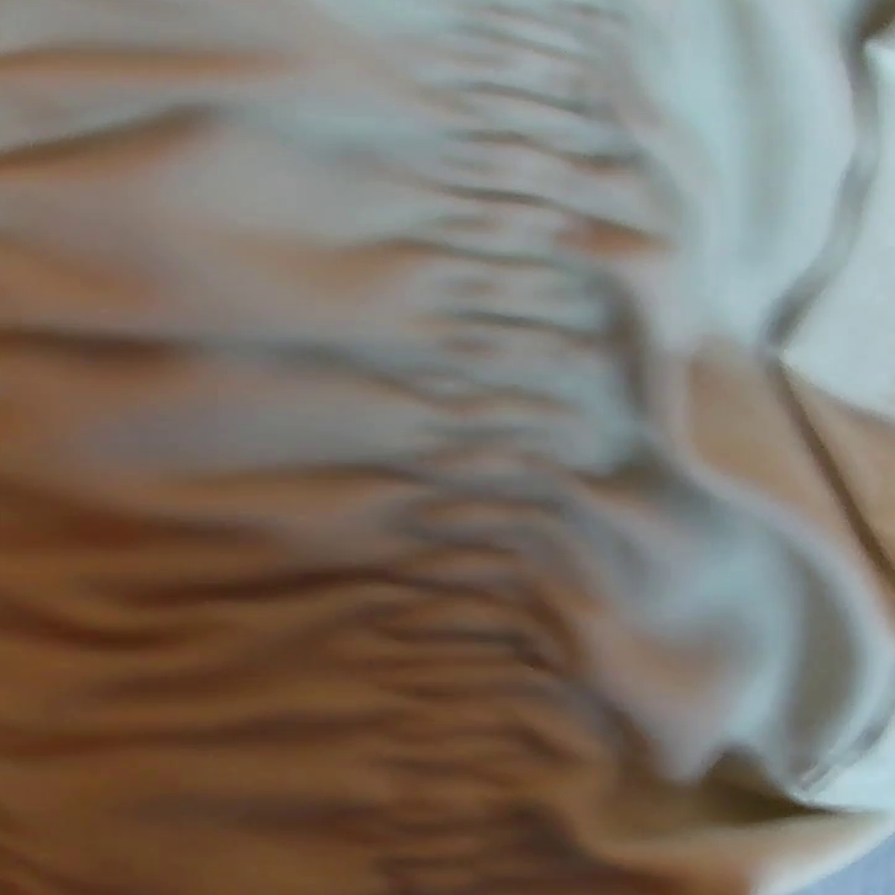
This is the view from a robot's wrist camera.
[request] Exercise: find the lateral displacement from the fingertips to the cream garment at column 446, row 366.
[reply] For the cream garment at column 446, row 366: 1.2 centimetres to the right.
